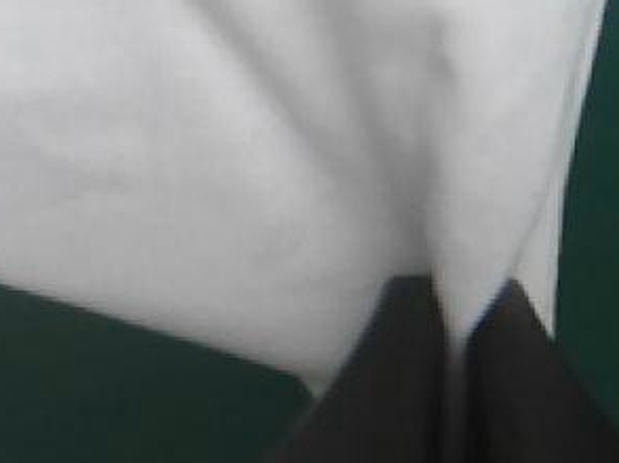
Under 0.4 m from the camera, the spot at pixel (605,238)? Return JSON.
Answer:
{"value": true}
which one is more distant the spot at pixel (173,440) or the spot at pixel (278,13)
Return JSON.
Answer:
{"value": "spot at pixel (173,440)"}
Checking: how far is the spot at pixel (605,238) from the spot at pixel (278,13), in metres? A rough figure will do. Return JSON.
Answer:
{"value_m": 0.06}
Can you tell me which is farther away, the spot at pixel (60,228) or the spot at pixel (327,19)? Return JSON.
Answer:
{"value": "spot at pixel (60,228)"}
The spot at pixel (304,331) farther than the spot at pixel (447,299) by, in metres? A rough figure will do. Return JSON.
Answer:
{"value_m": 0.04}
